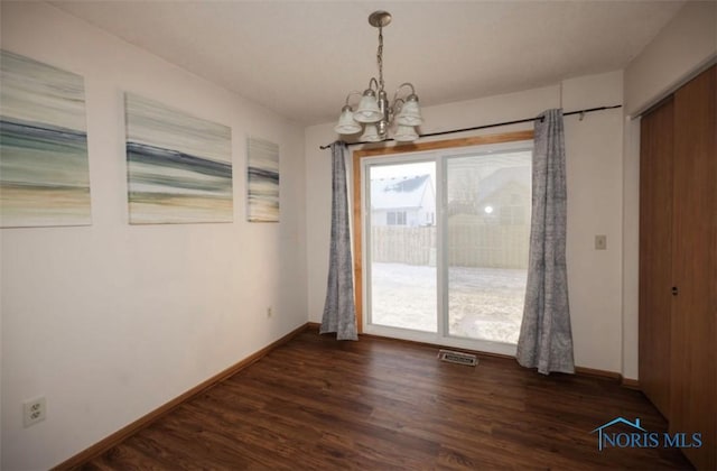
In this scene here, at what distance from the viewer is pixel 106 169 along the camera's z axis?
1836 mm

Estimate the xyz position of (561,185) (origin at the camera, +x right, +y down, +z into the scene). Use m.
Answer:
(1.72, -0.42, 2.53)

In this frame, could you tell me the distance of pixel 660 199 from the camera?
2.06 metres

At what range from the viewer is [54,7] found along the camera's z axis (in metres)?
1.62

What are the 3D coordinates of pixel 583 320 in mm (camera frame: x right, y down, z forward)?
(1956, 737, 2605)

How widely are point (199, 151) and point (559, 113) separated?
9.78 feet

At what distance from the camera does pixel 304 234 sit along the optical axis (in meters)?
3.78

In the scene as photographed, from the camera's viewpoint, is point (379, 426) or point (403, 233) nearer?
point (379, 426)

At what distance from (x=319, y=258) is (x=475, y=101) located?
8.03ft

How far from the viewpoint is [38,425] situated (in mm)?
1567

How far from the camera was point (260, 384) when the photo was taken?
253cm

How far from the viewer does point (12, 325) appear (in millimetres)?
1479

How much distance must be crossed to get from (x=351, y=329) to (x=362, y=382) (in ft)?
2.96

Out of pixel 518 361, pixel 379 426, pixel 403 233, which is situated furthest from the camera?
pixel 403 233

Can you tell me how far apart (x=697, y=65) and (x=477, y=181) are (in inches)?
63.8

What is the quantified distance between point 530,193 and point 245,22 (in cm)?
269

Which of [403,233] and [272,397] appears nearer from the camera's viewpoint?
[272,397]

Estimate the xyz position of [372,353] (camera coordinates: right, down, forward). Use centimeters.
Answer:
(14, 122, 309)

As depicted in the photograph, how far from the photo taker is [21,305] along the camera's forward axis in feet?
4.95

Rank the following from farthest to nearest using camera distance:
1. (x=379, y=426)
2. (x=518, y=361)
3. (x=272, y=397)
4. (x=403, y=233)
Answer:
(x=403, y=233), (x=518, y=361), (x=272, y=397), (x=379, y=426)

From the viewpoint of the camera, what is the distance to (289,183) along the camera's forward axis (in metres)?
3.50

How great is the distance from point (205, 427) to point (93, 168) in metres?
1.78
